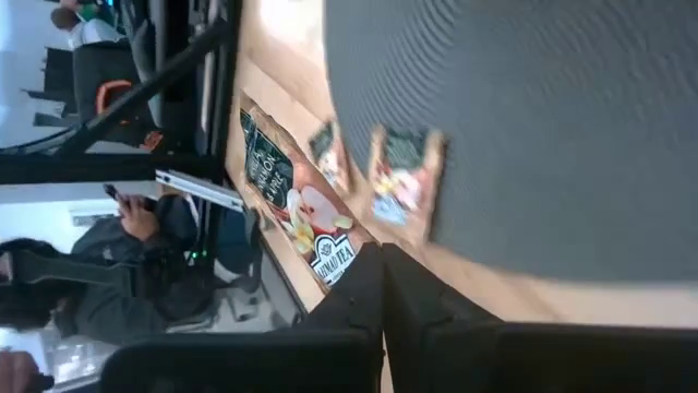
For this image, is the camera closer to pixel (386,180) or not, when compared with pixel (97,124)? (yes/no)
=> Yes.
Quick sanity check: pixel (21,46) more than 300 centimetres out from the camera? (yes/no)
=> Yes.
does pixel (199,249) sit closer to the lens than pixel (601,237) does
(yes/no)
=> No.
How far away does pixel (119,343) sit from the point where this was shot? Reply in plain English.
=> Its depth is about 107.8 centimetres.
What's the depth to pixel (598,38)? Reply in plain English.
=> Pixel (598,38) sits about 14.6 centimetres away.
